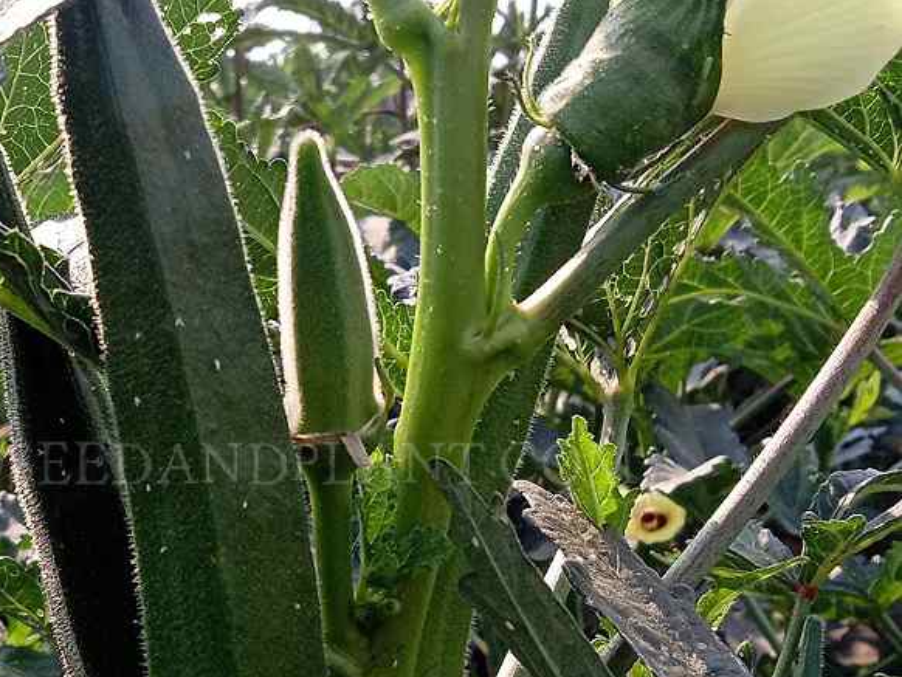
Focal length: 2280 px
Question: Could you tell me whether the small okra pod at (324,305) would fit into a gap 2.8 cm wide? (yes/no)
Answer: yes

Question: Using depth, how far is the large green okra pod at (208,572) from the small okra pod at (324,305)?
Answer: 3.9 cm

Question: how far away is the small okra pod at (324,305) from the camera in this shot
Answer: 29.3 cm

